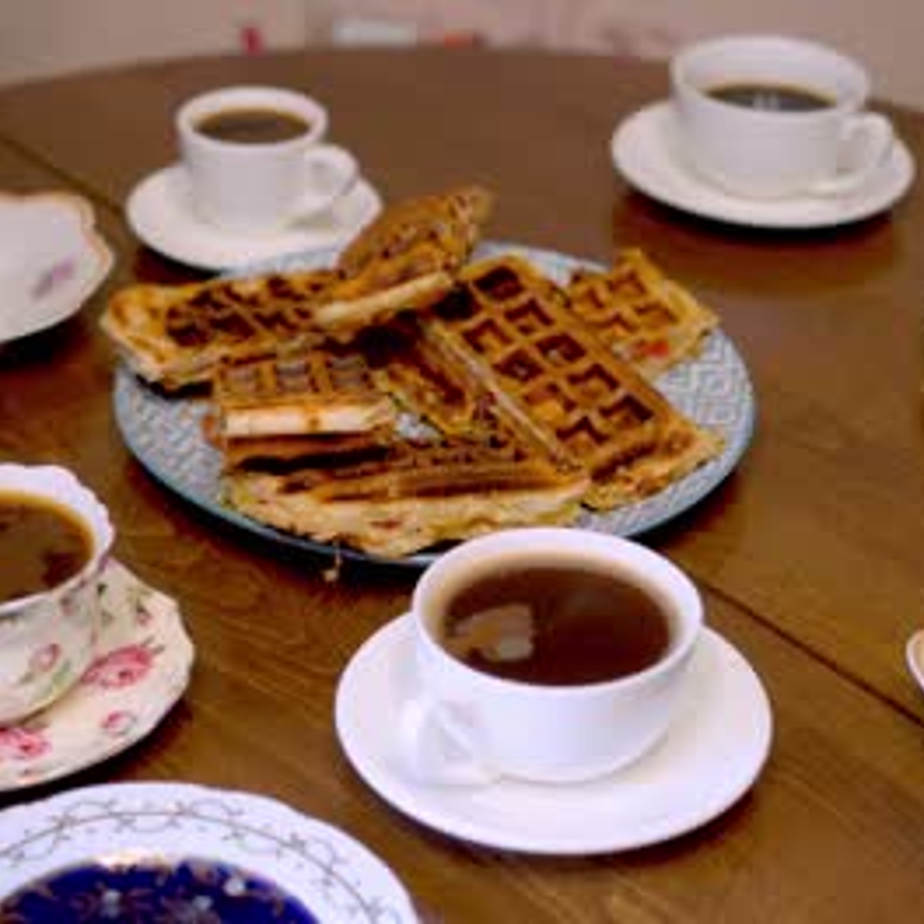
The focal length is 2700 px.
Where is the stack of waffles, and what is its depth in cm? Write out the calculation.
Location: (425, 386)
Opposite edges: (131, 365), (719, 442)
Span in the image = sqrt((719 - 131)^2 + (442 - 365)^2) = 593 px
Actual span: about 23.7 cm
Distance from the camera = focal length * actual span / span in the image = 2700 * 23.7 / 593 = 107.9 cm
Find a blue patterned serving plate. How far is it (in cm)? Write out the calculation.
Location: (684, 386)
Opposite edges: (124, 435), (754, 414)
Span in the image = sqrt((754 - 124)^2 + (435 - 414)^2) = 630 px
Actual span: about 24.9 cm
Distance from the camera = focal length * actual span / span in the image = 2700 * 24.9 / 630 = 106.7 cm
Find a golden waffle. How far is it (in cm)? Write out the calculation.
Location: (414, 491)
Opposite edges: (232, 505), (586, 481)
Span in the image = sqrt((586 - 232)^2 + (505 - 481)^2) = 355 px
Actual span: about 13.1 cm
Distance from the camera = focal length * actual span / span in the image = 2700 * 13.1 / 355 = 99.6 cm
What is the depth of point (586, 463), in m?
1.030
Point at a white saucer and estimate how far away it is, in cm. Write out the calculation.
Location: (568, 810)
Opposite edges: (344, 750), (761, 768)
Span in the image = sqrt((761 - 344)^2 + (768 - 750)^2) = 417 px
Actual span: about 13.9 cm
Distance from the camera = focal length * actual span / span in the image = 2700 * 13.9 / 417 = 90.0 cm
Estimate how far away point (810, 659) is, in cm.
96.8
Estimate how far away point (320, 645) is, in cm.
96.5
